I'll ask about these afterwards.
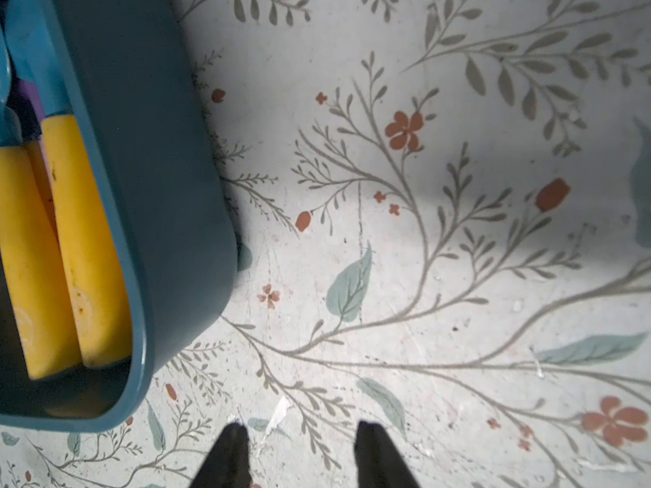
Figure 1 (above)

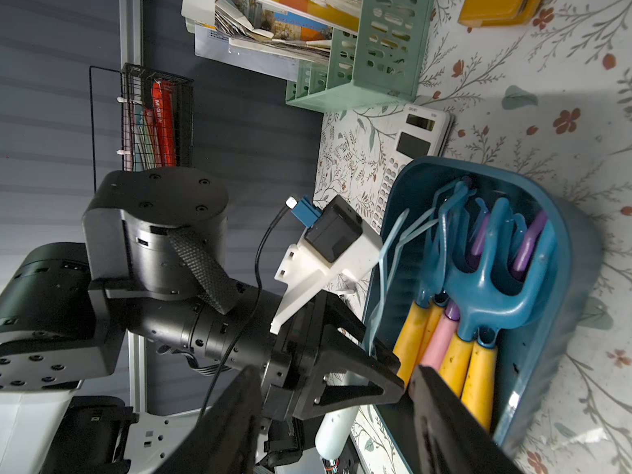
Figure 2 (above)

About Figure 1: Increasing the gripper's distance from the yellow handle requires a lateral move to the right.
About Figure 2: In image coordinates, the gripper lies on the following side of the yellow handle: left.
